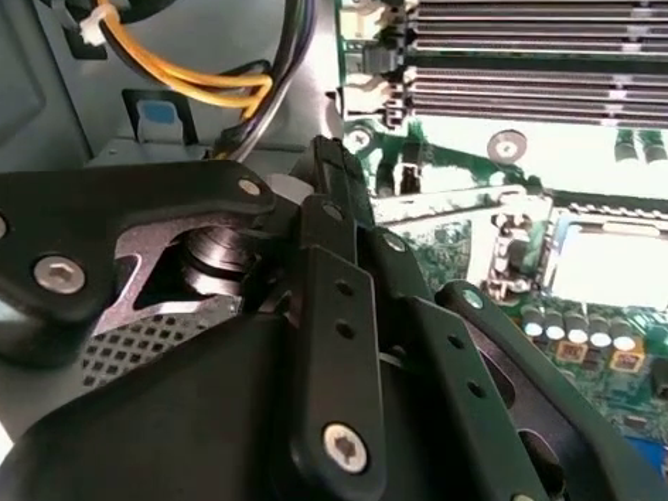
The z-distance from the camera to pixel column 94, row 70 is 18 cm.
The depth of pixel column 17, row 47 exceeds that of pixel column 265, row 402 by 9 cm.
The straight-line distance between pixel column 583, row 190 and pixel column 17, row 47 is 18 cm.
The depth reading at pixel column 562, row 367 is 23 cm.
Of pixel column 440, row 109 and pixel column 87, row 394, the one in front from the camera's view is pixel column 87, row 394.
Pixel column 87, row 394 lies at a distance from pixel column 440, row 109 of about 12 cm.
